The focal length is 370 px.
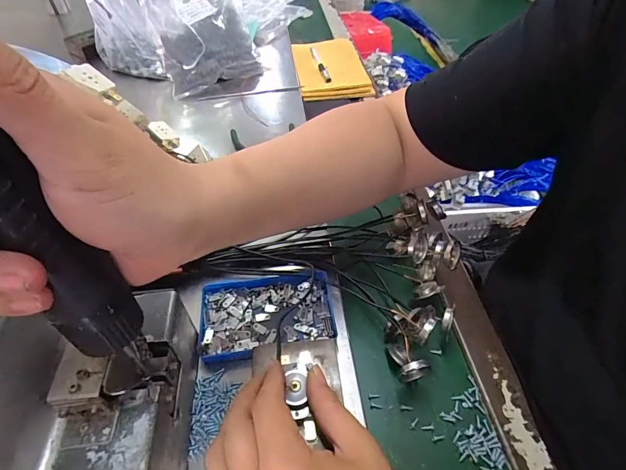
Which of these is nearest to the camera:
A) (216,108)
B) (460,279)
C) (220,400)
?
(220,400)

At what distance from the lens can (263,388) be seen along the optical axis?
23.0 centimetres

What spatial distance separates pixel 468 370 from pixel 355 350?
0.322 feet

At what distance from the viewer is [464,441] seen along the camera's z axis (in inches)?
11.06

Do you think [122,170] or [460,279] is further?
[460,279]

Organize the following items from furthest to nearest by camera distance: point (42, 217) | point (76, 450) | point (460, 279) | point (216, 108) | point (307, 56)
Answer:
1. point (307, 56)
2. point (216, 108)
3. point (460, 279)
4. point (76, 450)
5. point (42, 217)

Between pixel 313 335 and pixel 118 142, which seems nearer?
pixel 118 142

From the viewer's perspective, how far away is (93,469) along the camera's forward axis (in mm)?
184

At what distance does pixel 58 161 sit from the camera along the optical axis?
4.66 inches

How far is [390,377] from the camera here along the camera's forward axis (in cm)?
31.9

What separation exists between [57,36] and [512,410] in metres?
1.19

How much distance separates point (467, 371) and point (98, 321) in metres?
0.29

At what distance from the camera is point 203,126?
64.8cm

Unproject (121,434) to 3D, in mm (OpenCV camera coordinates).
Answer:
(-102, 106, 194)

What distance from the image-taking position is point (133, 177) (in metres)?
0.14

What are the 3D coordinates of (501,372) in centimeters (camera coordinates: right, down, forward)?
(16.2, 11.9, 31.5)

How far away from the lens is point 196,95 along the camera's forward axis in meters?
0.62

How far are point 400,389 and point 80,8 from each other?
1.05 metres

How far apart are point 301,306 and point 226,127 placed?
0.46 metres

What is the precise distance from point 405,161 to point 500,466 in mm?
250

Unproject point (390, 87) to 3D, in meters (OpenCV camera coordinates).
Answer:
(0.291, -0.552, 1.368)

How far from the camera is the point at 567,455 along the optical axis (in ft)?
0.90
